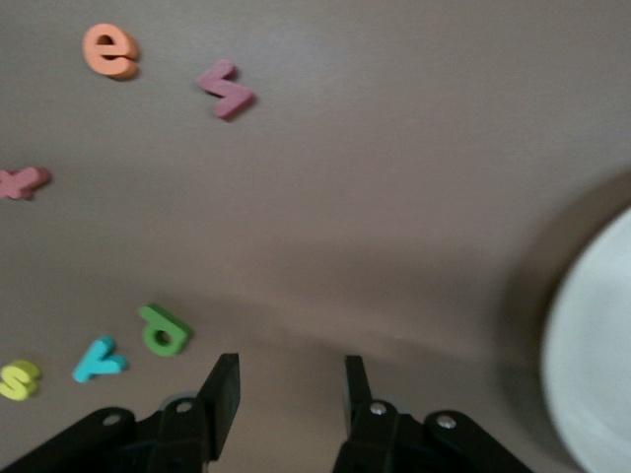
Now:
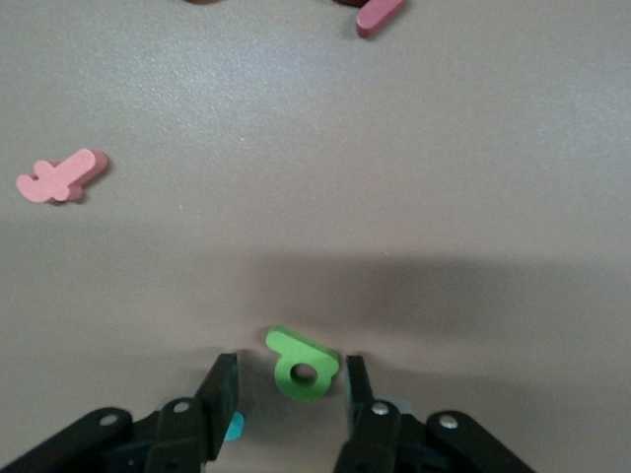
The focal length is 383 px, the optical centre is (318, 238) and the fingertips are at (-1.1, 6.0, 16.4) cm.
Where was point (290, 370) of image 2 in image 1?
[155, 335]
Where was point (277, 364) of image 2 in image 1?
[145, 330]
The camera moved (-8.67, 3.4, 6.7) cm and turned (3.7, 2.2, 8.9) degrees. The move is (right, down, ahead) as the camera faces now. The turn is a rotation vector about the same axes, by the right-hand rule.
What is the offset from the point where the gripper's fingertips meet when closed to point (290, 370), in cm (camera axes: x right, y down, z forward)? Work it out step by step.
Same point in image 1: (155, 335)
Lens distortion: small
Without the rotation = (155, 335) rotated by (-3.7, -2.2, -8.9) degrees = (153, 390)
Shift in x = 153 − 290 = -137 px
Pixels from centre = 153 − 318 = -165 px
Depth = (focal length × move right − pixels from centre × move ahead) ÷ shift = (383 × (-8.67) − (-165) × 6.7) ÷ (-137) = (-3320.61 − (-1105.5)) ÷ (-137) = -2215.11 ÷ (-137) = 16.2 cm
Right of the camera = (x − centre x) × depth ÷ focal length = (290 − 318) × 16.2 ÷ 383 = -1.2 cm
Down from the camera = (y − centre y) × depth ÷ focal length = (370 − 238) × 16.2 ÷ 383 = 5.6 cm
From the fingertips = (right, down, depth) − fingertips = (-1.2, 5.6, 16.2) − (-1.1, 6.0, 16.4) = (-0.1, -0.4, -0.2) cm
Would the fingertips close on that exact spot? yes
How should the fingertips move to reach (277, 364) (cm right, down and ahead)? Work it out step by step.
Same point in image 1: (145, 330)
Lens distortion: small
Without the rotation = (145, 330) rotated by (-3.7, -2.2, -8.9) degrees = (142, 386)
Shift in x = 142 − 277 = -135 px
Pixels from centre = 142 − 318 = -176 px
Depth = (focal length × move right − pixels from centre × move ahead) ÷ shift = (383 × (-8.67) − (-176) × 6.7) ÷ (-135) = (-3320.61 − (-1179.2)) ÷ (-135) = -2141.41 ÷ (-135) = 15.9 cm
Right of the camera = (x − centre x) × depth ÷ focal length = (277 − 318) × 15.9 ÷ 383 = -1.7 cm
Down from the camera = (y − centre y) × depth ÷ focal length = (364 − 238) × 15.9 ÷ 383 = 5.2 cm
From the fingertips = (right, down, depth) − fingertips = (-1.7, 5.2, 15.9) − (-1.1, 6.0, 16.4) = (-0.6, -0.8, -0.5) cm
Would the fingertips close on that exact spot? yes
